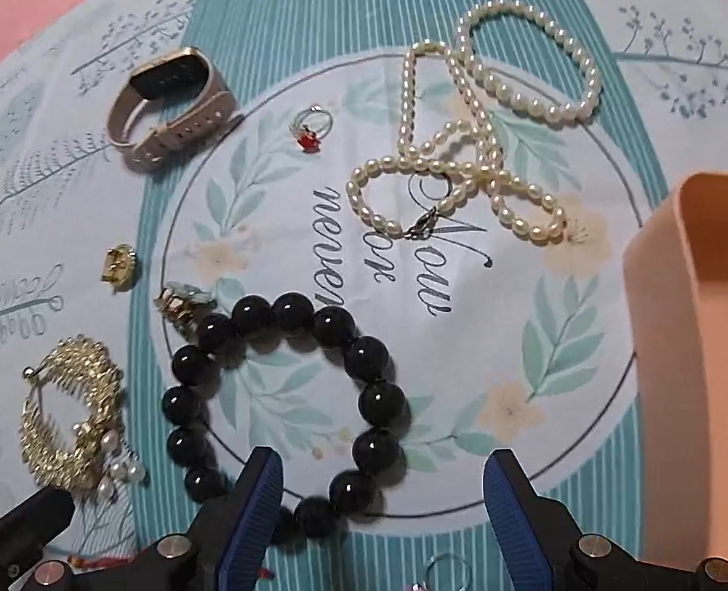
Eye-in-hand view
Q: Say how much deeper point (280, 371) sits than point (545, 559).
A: Looks like 91 mm.
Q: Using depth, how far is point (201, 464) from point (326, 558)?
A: Close to 57 mm.
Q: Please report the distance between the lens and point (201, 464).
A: 148 mm from the camera.
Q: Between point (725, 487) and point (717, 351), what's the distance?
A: My estimate is 52 mm.
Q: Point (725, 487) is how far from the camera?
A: Close to 112 mm.
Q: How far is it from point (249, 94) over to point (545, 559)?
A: Close to 219 mm.
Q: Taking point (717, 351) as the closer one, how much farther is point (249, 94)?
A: Close to 74 mm.
